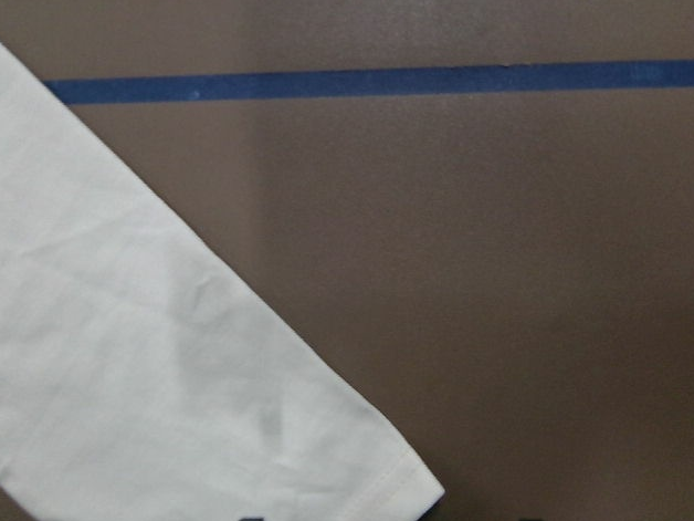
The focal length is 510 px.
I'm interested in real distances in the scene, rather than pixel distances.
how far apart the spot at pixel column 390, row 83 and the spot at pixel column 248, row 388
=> Roughly 12.8 cm.
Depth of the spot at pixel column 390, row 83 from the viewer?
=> Roughly 19.3 cm.
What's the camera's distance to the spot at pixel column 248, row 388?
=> Roughly 19.5 cm.
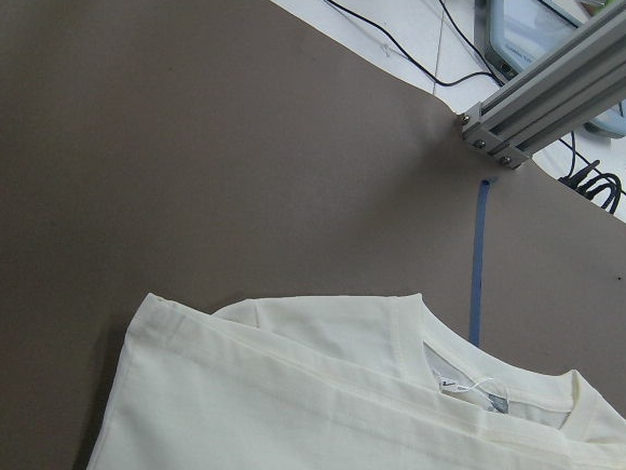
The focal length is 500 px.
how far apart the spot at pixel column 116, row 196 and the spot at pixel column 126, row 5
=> Roughly 14.4 cm.
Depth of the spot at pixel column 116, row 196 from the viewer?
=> Roughly 28.7 cm.
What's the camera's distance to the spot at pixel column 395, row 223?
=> Roughly 38.4 cm.
